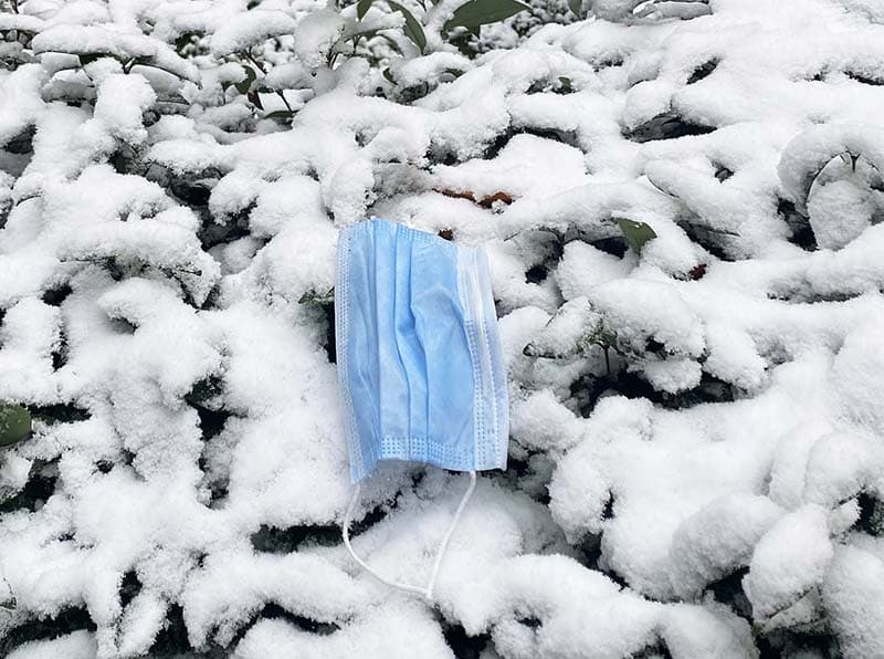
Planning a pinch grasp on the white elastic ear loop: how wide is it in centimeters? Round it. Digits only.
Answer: 8
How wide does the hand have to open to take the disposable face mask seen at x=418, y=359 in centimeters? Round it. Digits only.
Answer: 11
